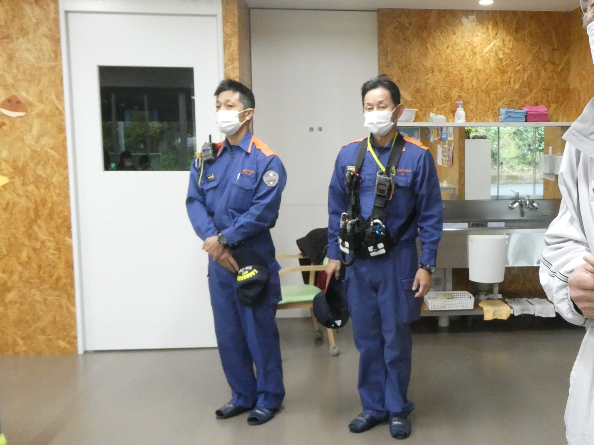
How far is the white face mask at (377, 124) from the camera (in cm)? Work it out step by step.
Endpoints: (363, 123), (394, 123)
Actual span ~ 14.3 cm
Apparent span = 394 - 363 = 31 px
Focal length ~ 660 px
Depth = focal length * actual span / apparent span = 660 * 14.3 / 31 = 304.5 cm
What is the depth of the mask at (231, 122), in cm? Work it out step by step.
Endpoints: (216, 122), (243, 122)
Actual span ~ 13.4 cm
Apparent span = 243 - 216 = 27 px
Depth = focal length * actual span / apparent span = 660 * 13.4 / 27 = 327.6 cm
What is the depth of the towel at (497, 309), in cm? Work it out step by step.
Endpoints: (481, 309), (510, 308)
Actual span ~ 23.9 cm
Apparent span = sqrt((510 - 481)**2 + (309 - 308)**2) = 29 px
Depth = focal length * actual span / apparent span = 660 * 23.9 / 29 = 543.9 cm
